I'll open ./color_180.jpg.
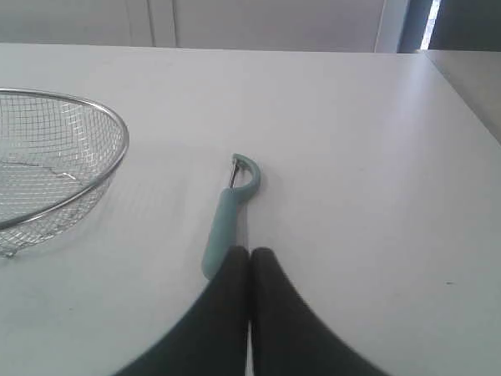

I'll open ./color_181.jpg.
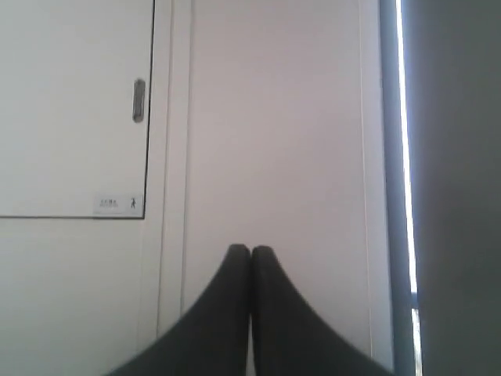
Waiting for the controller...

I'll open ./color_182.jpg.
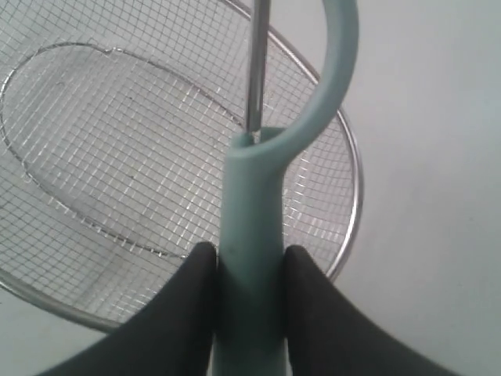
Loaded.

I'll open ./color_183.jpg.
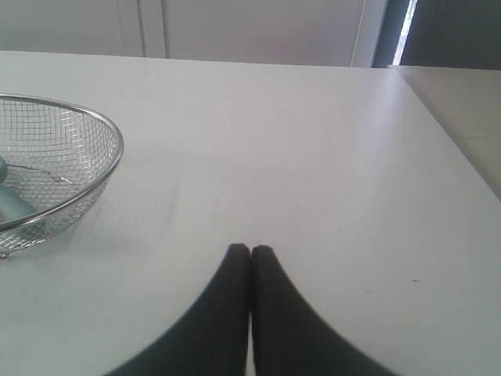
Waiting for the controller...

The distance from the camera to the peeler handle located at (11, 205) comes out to 36.0 cm.
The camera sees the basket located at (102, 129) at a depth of 37.7 cm.
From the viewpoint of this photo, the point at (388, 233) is 35.6 cm away.
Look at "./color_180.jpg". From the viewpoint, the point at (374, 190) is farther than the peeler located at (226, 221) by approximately 5.5 cm.
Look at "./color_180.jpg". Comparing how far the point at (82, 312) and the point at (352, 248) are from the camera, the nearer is the point at (82, 312).
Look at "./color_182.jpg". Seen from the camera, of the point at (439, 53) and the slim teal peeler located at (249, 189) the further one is the point at (439, 53).
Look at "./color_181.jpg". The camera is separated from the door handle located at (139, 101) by 100.3 cm.
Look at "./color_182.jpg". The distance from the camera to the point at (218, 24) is 27.1 cm.
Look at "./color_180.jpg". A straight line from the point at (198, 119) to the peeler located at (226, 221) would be 19.9 cm long.
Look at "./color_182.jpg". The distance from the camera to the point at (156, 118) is 29.2 cm.
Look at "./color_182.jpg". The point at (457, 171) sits 31.9 cm from the camera.
